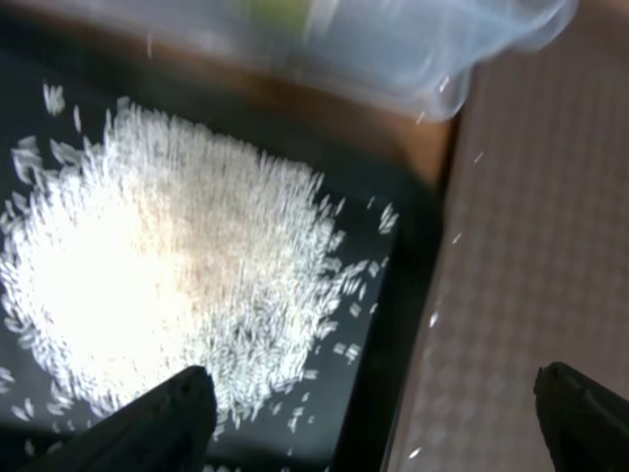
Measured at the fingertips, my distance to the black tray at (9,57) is 22.5 centimeters.
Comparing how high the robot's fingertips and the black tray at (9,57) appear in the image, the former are lower.
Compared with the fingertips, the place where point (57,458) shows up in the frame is lower.
